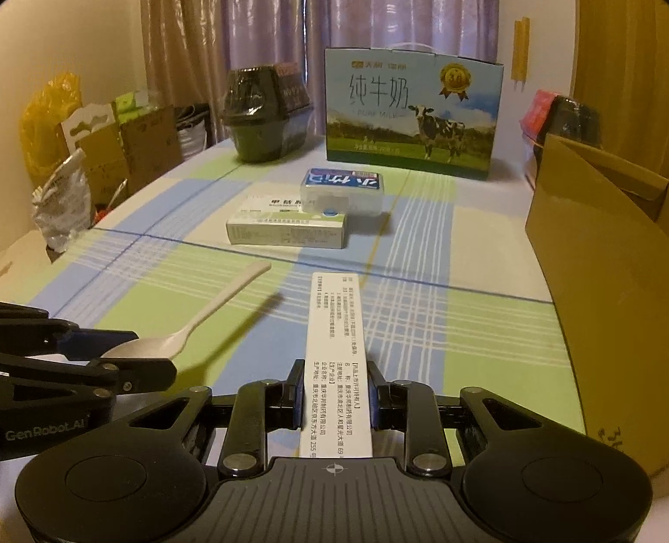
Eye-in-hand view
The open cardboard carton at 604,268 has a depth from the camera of 6.6 inches.
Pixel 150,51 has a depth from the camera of 51.7 inches.
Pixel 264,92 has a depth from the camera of 18.1 inches.
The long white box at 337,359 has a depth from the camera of 4.8 inches.
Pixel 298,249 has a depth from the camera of 12.8 inches.
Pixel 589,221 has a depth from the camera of 7.7 inches.
